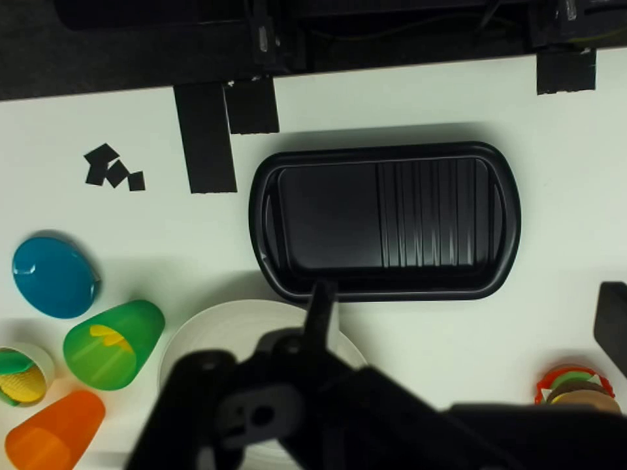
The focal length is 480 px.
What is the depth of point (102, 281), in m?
0.536
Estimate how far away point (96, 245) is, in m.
0.523
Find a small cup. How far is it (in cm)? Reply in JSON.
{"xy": [17, 373], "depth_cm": 52.7}
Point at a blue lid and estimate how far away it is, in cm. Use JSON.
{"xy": [56, 277], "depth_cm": 53.4}
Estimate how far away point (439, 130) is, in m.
0.448
